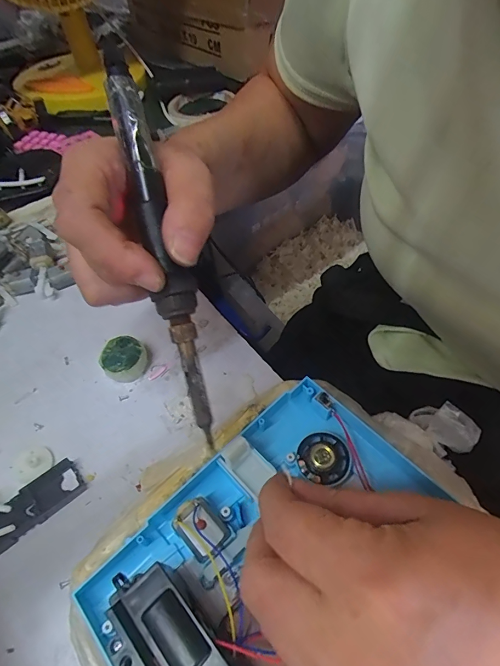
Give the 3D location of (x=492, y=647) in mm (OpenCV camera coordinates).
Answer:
(70, 90, 113)

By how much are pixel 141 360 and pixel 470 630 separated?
242mm

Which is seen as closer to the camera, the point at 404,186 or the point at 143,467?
the point at 404,186

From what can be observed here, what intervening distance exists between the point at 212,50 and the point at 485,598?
0.703 meters

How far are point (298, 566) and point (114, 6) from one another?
875mm

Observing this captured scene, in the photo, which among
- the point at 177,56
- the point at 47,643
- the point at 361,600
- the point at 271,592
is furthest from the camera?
the point at 177,56

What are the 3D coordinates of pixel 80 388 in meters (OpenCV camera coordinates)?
(-0.127, 0.042, 0.295)

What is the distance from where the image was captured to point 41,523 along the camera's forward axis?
0.239 m

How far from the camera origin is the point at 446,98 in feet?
0.597

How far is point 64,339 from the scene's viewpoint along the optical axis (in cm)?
32.4

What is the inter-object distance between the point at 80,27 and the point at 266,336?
0.555 meters

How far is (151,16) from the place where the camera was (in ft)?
2.096

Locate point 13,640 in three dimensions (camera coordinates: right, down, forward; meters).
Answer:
(-0.124, 0.161, 0.206)

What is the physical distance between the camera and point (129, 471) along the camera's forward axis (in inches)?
10.09

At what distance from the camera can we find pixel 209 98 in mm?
563

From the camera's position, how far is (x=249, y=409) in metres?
0.232

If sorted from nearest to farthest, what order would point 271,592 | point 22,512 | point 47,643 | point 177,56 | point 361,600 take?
point 361,600, point 271,592, point 47,643, point 22,512, point 177,56

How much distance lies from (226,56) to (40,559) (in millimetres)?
658

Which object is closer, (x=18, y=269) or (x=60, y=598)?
(x=60, y=598)

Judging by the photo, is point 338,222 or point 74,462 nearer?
point 74,462

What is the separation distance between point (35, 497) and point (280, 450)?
15.6 cm

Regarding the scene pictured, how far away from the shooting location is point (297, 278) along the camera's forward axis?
3.356 feet

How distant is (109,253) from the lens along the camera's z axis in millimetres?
162
